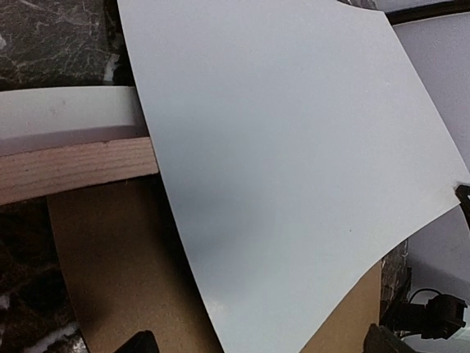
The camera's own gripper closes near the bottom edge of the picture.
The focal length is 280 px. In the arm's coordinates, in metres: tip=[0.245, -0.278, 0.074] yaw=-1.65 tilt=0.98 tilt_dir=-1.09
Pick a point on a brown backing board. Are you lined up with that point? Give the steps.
Brown backing board: pixel (130, 282)
Spot straight below the gripper: (170, 310)
Error right in the image ~ -0.021 m
Error up in the image ~ 0.018 m
Image right, in the arm's axes = (cos(yaw), sin(yaw)) = (cos(-1.65), sin(-1.65)) = (-0.079, -0.997)
Image up, in the arm's axes = (-sin(yaw), cos(yaw)) = (0.997, -0.079)
Move = error right * image right + error up * image up = -0.021 * (-0.079, -0.997) + 0.018 * (0.997, -0.079) = (0.020, 0.020) m
New position = tip + move = (0.245, -0.278) + (0.020, 0.020) = (0.265, -0.258) m
Distance to move = sqrt(0.020**2 + 0.020**2) = 0.028 m
Lined up (within 0.02 m)? 0.028 >= 0.02, so no
